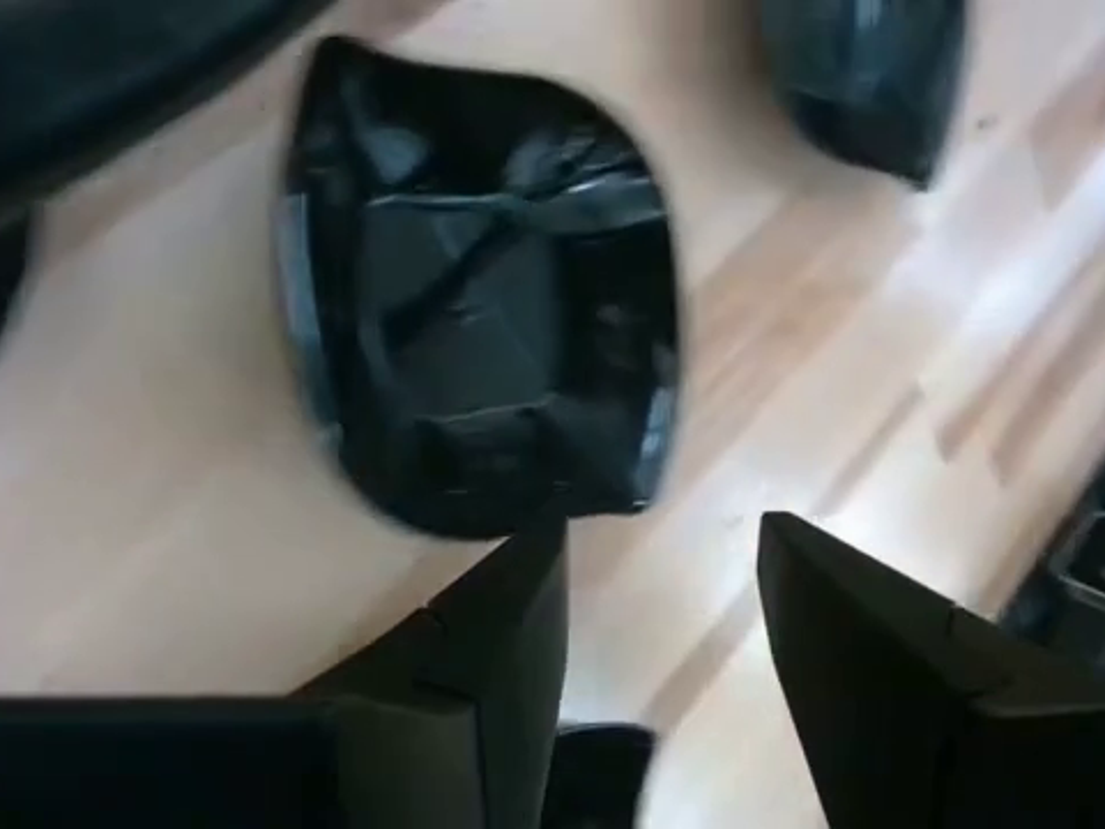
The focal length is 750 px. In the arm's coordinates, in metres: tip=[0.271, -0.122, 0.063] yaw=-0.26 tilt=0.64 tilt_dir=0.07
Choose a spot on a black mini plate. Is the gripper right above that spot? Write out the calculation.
Black mini plate: pixel (496, 141)
Spot straight below the gripper: (495, 482)
Offset right in the image ≈ 0.001 m
Offset up in the image ≈ 0.066 m
Image right, in the arm's axes = (cos(yaw), sin(yaw)) = (cos(-0.26), sin(-0.26)) = (0.966, -0.257)
Image up, in the arm's axes = (-sin(yaw), cos(yaw)) = (0.257, 0.966)
Move = offset right · image right + offset up · image up = 0.001 · (0.966, -0.257) + 0.066 · (0.257, 0.966) = (0.018, 0.063) m
Goal = tip + move = (0.271, -0.122) + (0.018, 0.063) = (0.289, -0.059) m
Length of the move = √(0.018² + 0.063²) = 0.066 m
Lined up (within 0.02 m)? 0.066 ≥ 0.02, so no
